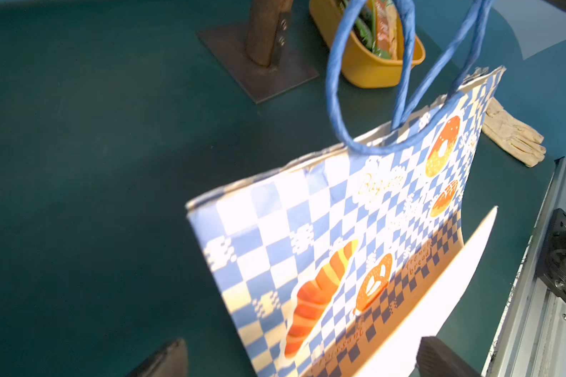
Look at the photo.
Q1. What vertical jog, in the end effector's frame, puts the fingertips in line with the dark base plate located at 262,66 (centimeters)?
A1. Offset is 8.9 cm up.

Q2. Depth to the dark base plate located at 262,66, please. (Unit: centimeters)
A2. The depth is 35.6 cm.

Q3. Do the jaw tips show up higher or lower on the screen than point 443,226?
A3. The jaw tips are lower in the photo.

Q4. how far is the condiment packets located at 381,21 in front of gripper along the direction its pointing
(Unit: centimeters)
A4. 39.2 cm along the approach axis.

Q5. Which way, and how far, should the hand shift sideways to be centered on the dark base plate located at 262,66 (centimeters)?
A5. Close to 6.3 cm left.

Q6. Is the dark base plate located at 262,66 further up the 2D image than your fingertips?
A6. Yes.

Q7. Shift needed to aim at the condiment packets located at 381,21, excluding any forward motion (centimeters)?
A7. That's 12.0 cm right and 14.7 cm up.

